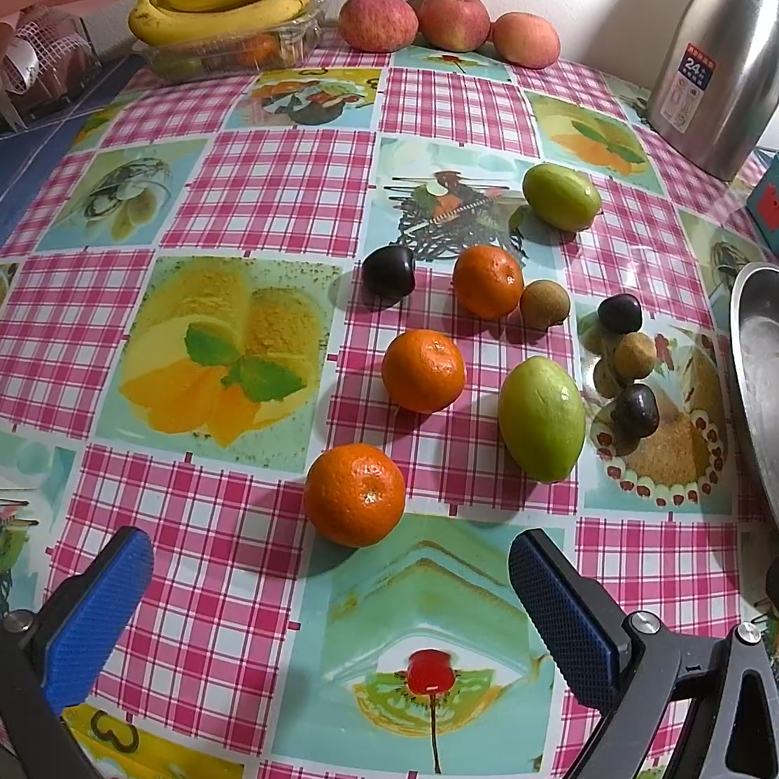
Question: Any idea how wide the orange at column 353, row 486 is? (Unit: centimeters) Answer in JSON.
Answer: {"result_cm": 3.7}

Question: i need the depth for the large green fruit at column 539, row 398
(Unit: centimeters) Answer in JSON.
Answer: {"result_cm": 15.4}

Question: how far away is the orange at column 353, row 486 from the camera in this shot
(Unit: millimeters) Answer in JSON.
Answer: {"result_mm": 150}

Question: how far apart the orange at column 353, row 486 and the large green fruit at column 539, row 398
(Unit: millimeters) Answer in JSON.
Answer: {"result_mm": 80}

